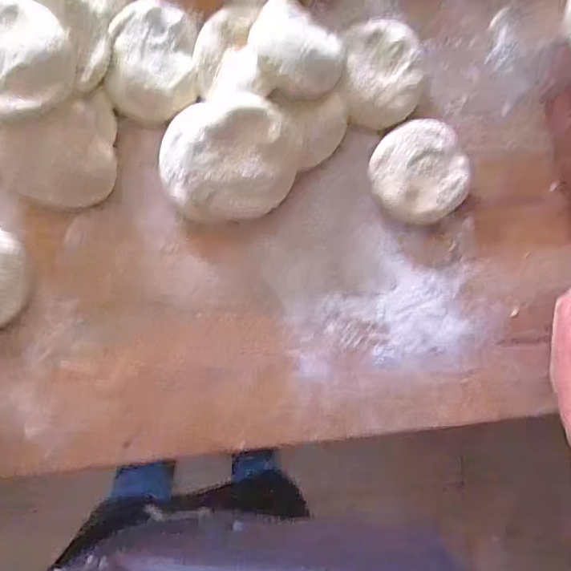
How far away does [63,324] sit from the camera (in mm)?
458

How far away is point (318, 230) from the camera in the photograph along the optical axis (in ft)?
1.611

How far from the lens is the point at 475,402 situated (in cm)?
52.1

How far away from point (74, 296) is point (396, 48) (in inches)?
14.79

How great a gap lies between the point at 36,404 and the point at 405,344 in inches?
13.67

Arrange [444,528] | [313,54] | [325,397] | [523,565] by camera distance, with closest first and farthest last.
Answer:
[313,54]
[325,397]
[523,565]
[444,528]

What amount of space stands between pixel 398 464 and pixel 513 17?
1.144m

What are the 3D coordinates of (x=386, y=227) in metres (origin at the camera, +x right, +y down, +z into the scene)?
(0.097, -0.056, 0.497)

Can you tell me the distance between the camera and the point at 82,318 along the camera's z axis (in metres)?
0.461

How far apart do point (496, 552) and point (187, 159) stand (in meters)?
1.251

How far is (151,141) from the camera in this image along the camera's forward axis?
46.3 cm

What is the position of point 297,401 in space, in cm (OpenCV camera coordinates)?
(1.2, 11.0, 48.9)

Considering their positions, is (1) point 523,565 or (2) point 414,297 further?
(1) point 523,565

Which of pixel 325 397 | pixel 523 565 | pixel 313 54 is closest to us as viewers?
pixel 313 54

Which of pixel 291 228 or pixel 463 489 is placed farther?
pixel 463 489

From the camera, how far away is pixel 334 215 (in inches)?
19.39

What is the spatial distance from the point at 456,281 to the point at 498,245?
0.205 ft

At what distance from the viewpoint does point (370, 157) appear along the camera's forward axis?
19.47 inches

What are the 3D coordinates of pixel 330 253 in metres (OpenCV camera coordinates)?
(0.044, -0.031, 0.495)

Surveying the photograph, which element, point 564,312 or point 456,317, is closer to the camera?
point 564,312

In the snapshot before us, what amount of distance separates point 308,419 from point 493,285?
23.2 cm

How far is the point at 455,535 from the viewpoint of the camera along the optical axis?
51.43 inches

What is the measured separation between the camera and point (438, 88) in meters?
0.517
